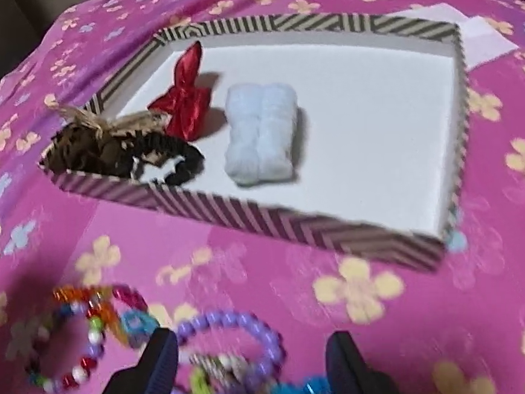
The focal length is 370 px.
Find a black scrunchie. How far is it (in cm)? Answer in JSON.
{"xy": [174, 163], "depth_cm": 28.9}
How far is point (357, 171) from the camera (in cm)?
23.3
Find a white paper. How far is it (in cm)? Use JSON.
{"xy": [475, 32], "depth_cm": 27.9}
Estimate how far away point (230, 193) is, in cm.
25.4
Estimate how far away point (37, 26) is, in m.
1.370
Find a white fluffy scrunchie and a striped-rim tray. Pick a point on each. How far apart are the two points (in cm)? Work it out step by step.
White fluffy scrunchie: at (261, 132), depth ≈ 22.8 cm
Striped-rim tray: at (264, 220), depth ≈ 20.8 cm
Difference in the image plane ≈ 5.8 cm
Depth difference = 22.8 − 20.8 = 2.0 cm
Distance = √(difference in the image plane² + depth difference²) = √(5.8² + 2.0²) = 6.1 cm
